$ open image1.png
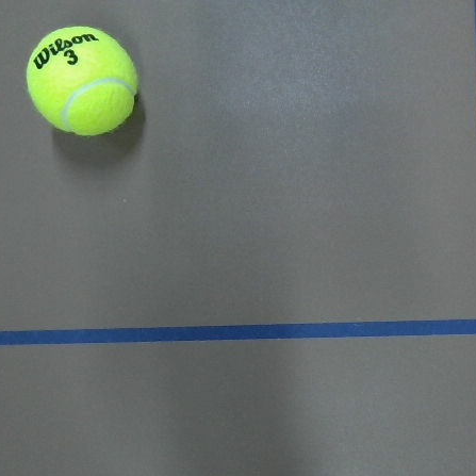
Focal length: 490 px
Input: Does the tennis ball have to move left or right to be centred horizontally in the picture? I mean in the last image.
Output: Right
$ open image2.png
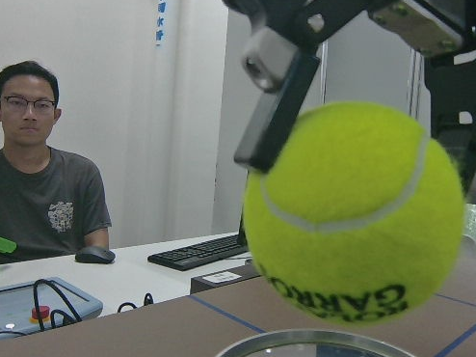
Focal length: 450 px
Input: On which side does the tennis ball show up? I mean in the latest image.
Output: Right
